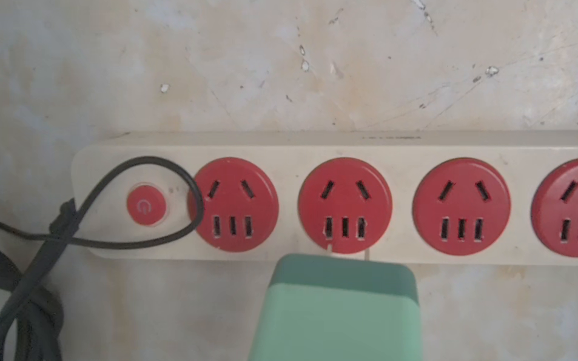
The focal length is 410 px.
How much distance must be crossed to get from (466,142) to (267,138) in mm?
79

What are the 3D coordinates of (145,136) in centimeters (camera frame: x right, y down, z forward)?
(-6.0, -1.8, 17.9)

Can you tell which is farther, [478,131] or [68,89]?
[68,89]

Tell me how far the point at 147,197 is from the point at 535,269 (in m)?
0.176

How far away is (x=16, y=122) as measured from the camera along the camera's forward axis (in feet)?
0.643

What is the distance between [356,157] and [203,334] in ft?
0.402

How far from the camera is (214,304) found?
0.210 metres

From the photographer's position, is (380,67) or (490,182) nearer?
(490,182)

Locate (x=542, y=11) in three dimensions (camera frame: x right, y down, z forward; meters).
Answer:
(0.103, -0.064, 0.155)

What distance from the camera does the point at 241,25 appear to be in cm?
17.2

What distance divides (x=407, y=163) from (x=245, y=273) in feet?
0.312

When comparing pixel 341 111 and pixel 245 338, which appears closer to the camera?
pixel 341 111

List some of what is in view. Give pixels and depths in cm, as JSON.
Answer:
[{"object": "green plug adapter", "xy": [330, 345], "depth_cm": 9.2}]

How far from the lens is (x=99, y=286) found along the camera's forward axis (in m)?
0.215

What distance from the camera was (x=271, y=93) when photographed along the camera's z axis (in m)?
0.178

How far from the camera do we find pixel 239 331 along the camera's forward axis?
0.212 metres

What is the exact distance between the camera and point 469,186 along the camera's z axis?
0.494ft

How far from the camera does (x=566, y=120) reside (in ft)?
0.541
